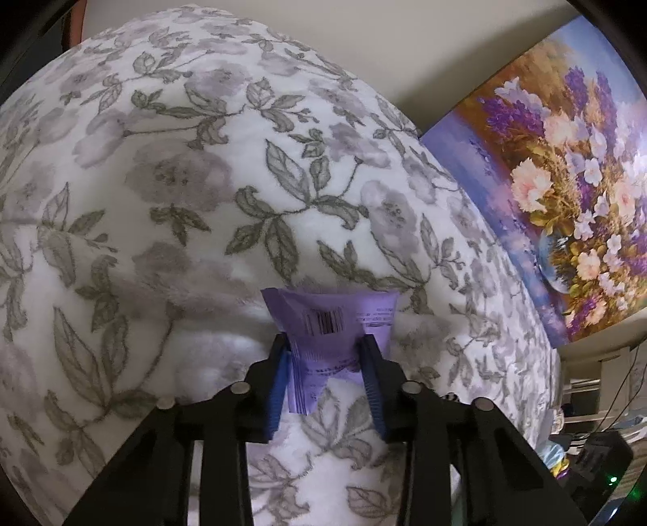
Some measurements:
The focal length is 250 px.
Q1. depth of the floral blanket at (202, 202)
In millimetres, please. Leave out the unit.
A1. 135

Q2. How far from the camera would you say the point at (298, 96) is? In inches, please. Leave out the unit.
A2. 7.7

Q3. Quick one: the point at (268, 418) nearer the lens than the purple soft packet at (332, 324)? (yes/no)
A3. yes

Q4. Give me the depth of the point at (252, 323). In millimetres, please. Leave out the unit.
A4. 127

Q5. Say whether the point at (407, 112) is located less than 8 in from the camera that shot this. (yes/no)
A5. no

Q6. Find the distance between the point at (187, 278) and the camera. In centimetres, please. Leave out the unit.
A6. 12.1

